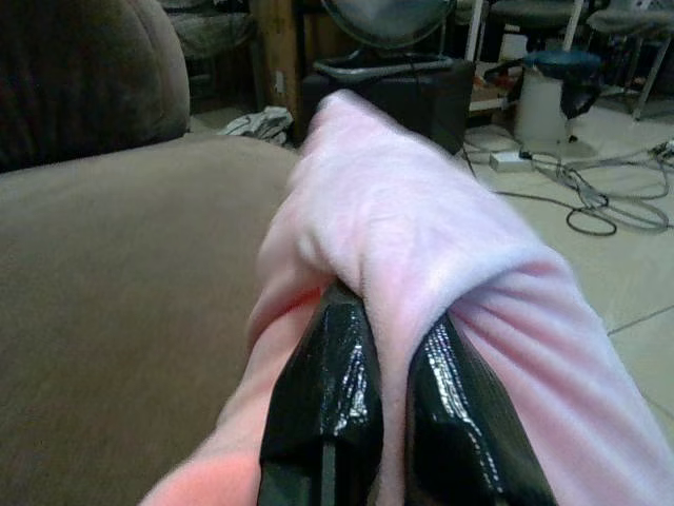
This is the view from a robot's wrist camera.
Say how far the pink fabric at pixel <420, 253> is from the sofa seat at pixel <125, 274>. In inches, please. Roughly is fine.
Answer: About 10 inches apart.
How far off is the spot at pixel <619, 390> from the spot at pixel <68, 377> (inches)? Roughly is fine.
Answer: About 9 inches, straight-line.
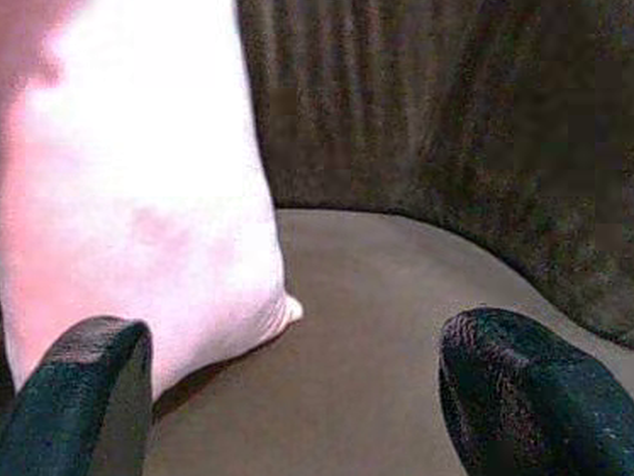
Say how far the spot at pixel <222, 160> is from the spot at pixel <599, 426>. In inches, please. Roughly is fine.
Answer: About 18 inches apart.
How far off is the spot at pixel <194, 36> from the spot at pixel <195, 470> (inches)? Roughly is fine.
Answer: About 13 inches, straight-line.
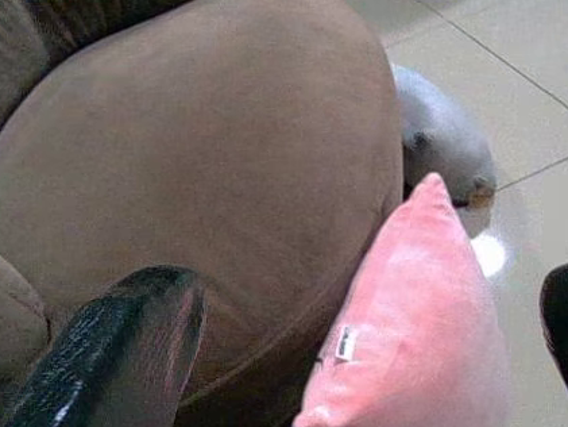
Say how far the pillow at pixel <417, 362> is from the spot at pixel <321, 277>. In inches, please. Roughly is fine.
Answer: About 5 inches apart.
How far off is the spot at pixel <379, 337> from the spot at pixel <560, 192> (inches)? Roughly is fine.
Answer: About 26 inches, straight-line.
